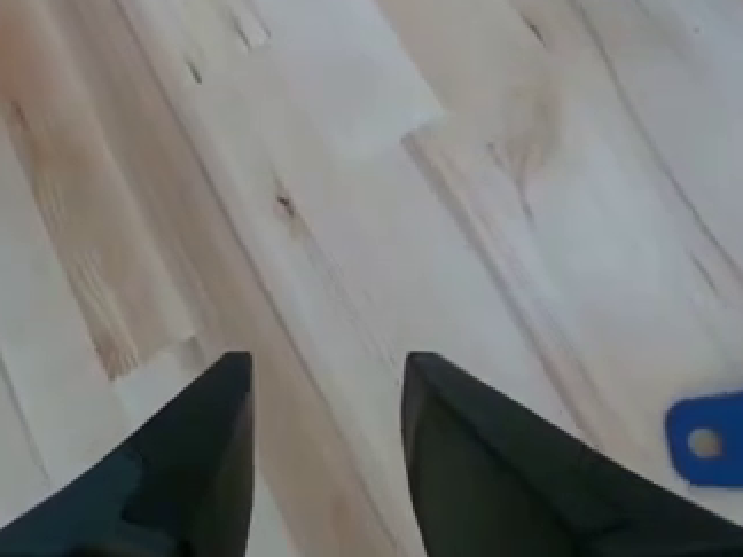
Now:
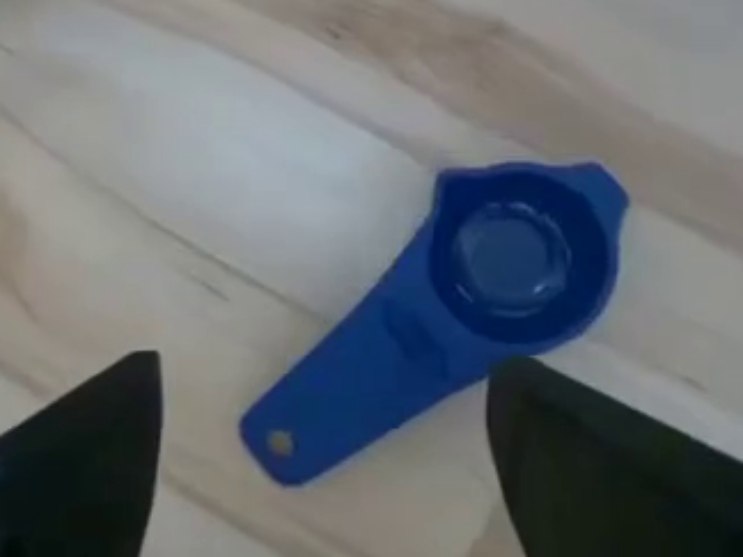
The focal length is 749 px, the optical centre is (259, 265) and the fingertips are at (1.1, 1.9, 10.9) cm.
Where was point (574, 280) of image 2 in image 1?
out of view
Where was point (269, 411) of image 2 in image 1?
[707, 413]
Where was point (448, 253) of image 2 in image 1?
out of view
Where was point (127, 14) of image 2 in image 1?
out of view
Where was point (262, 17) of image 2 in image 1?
out of view
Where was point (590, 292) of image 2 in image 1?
out of view
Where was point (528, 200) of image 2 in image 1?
out of view
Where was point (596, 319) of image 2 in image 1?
out of view
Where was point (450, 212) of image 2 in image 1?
out of view
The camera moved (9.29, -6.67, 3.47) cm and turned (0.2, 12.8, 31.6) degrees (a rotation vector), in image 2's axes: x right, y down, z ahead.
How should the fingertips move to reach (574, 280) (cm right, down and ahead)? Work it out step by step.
Same point in image 1: out of view, so can't triangulate
Depth ~ 20.6 cm
Right of the camera = (x - centre x) * depth / focal length = (574 - 259) * 20.6 / 749 = 8.7 cm
Down from the camera = (y - centre y) * depth / focal length = (280 - 265) * 20.6 / 749 = 0.4 cm
From the fingertips = (right, down, depth) - fingertips = (8.7, 0.4, 20.6) - (1.1, 1.9, 10.9) = (7.6, -1.5, 9.7) cm
If I closed now, would that point be between the fingertips? no
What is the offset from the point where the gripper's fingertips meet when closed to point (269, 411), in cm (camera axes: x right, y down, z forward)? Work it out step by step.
Same point in image 1: (707, 413)
Lens distortion: small
Without the rotation = (707, 413) rotated by (-0.2, -12.8, -31.6) degrees = (520, 212)
Shift in x = 520 - 269 = 251 px
Pixels from centre = 520 - 259 = 261 px
Depth = (focal length * move right - pixels from centre * move ahead) / shift = (749 * 9.29 - 261 * 3.47) / 251 = (6958.21 - 905.67) / 251 = 6052.54 / 251 = 24.1 cm
Right of the camera = (x - centre x) * depth / focal length = (269 - 259) * 24.1 / 749 = 0.3 cm
Down from the camera = (y - centre y) * depth / focal length = (411 - 265) * 24.1 / 749 = 4.7 cm
From the fingertips = (right, down, depth) - fingertips = (0.3, 4.7, 24.1) - (1.1, 1.9, 10.9) = (-0.8, 2.8, 13.2) cm
If I closed now, would that point be between the fingertips? no
